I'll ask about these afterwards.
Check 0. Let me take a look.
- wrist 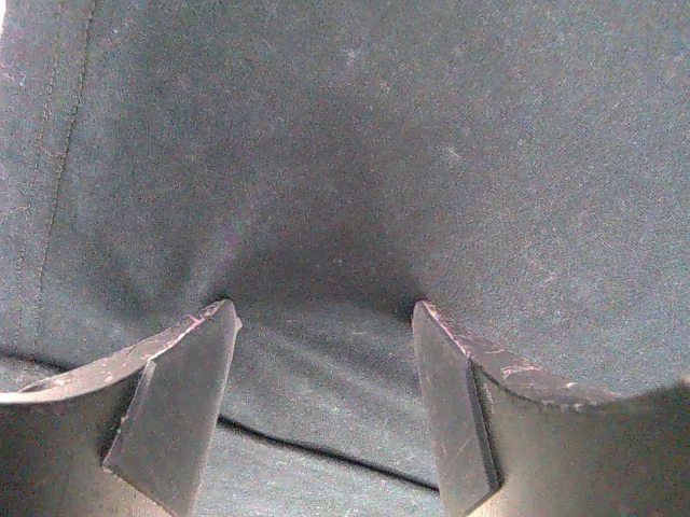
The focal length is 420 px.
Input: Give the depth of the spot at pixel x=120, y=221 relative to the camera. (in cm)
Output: 12.9 centimeters
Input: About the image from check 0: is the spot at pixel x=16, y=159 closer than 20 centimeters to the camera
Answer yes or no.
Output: yes
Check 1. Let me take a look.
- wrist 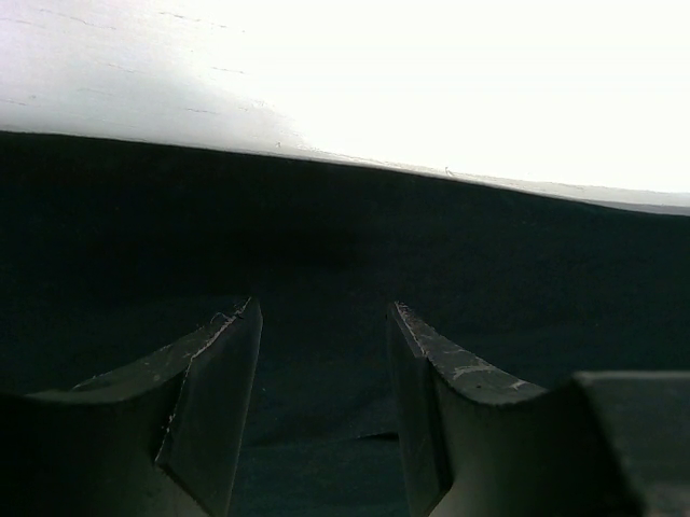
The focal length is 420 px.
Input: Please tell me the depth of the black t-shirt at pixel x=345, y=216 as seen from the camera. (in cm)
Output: 15.5 centimeters
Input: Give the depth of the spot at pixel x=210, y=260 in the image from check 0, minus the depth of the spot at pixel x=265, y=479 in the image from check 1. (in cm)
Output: -7.8 centimeters
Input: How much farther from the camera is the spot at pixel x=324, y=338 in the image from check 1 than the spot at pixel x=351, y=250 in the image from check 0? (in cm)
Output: 4.3 centimeters
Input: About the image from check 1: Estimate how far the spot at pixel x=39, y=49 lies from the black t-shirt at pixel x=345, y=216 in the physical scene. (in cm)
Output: 10.1 centimeters
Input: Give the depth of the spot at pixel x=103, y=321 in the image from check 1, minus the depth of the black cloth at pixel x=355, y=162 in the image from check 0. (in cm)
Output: 3.3 centimeters
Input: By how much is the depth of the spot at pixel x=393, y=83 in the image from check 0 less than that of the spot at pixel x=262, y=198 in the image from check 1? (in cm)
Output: 3.4 centimeters
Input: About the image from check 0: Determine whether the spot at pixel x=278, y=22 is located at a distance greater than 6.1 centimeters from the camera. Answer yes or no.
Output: yes
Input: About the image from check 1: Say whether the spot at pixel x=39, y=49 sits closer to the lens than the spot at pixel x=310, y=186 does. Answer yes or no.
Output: yes
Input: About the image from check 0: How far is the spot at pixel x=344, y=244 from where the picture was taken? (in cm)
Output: 13.5 centimeters
